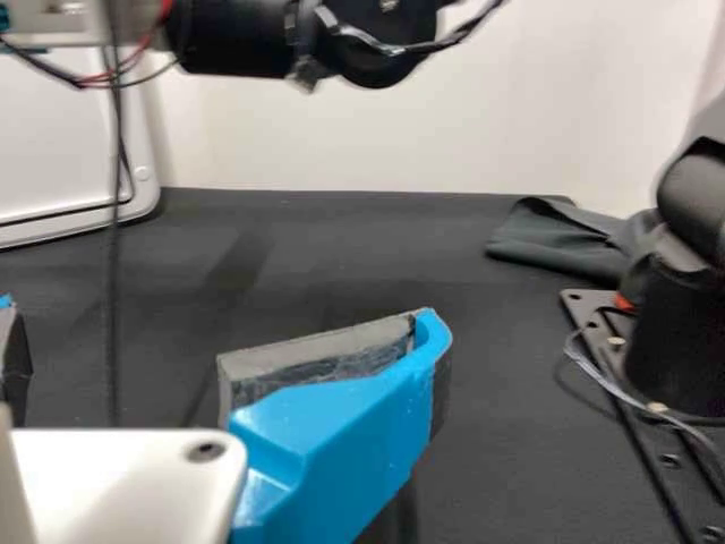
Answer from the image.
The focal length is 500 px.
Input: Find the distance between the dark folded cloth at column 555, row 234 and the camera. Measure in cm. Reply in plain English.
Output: By my estimate, the dark folded cloth at column 555, row 234 is 60 centimeters from the camera.
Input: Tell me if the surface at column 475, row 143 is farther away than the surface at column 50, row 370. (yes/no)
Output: yes
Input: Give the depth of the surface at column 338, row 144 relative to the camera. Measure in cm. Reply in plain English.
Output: The distance from the camera to the surface at column 338, row 144 is 73 centimeters.
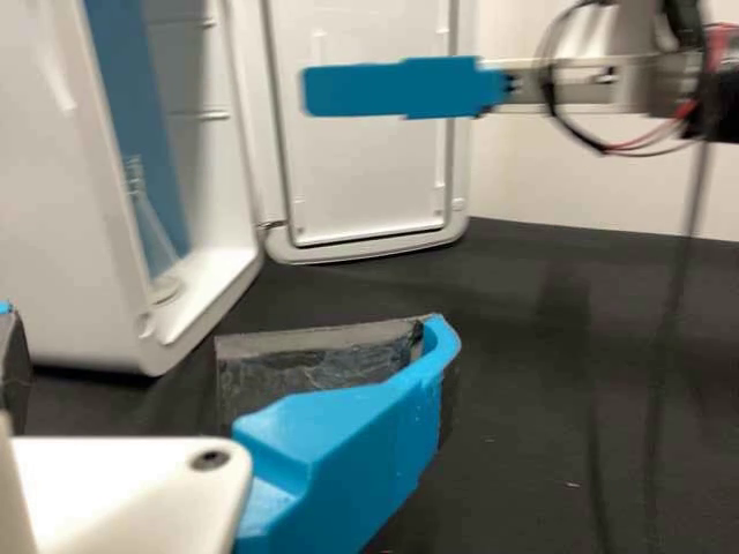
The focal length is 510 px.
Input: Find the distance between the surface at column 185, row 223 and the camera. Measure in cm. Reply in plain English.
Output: By my estimate, the surface at column 185, row 223 is 62 centimeters from the camera.
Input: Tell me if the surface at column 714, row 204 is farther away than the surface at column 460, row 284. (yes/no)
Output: yes
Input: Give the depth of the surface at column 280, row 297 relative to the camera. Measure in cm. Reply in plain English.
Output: The distance from the camera to the surface at column 280, row 297 is 58 centimeters.
